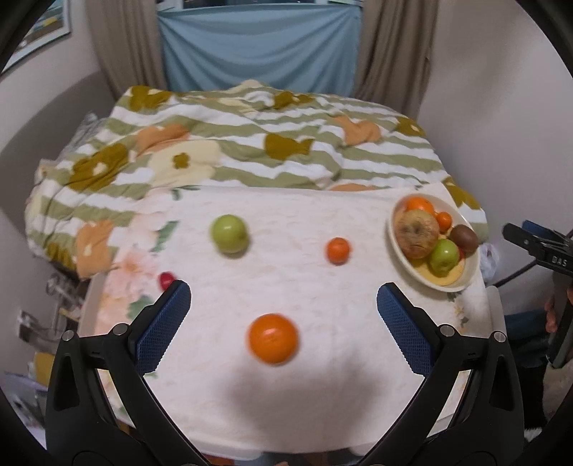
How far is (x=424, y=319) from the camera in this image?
0.227ft

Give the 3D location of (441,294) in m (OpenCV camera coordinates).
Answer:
(0.250, 0.118, 0.272)

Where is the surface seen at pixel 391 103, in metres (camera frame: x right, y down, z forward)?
(0.733, -0.798, 1.237)

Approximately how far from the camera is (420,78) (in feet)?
3.116

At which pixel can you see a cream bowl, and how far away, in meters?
[469, 276], 0.259 meters

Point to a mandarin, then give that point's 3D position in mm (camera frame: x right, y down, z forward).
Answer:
(337, 250), at (72, 41, 294)

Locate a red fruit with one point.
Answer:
(165, 280)

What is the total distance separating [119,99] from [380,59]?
69.11 inches

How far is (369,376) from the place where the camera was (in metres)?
0.209

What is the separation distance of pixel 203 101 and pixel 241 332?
93.5cm

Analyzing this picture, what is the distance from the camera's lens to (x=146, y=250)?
31.2cm

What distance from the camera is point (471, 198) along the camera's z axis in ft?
1.689

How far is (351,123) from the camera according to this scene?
0.859 metres

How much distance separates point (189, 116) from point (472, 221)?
1.093 m

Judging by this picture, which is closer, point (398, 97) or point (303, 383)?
point (303, 383)

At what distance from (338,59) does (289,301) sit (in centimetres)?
150.4

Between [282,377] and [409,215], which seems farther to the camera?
[409,215]

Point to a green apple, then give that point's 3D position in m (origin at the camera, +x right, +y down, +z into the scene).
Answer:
[229, 234], at (-0.073, 0.019, 0.286)

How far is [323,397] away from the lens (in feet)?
0.643

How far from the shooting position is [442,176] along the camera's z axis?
0.696 metres

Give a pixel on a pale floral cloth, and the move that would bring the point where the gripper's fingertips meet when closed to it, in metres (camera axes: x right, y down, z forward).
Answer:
(285, 383), offset (0.001, 0.158, 0.078)

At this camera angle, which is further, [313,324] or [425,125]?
[425,125]
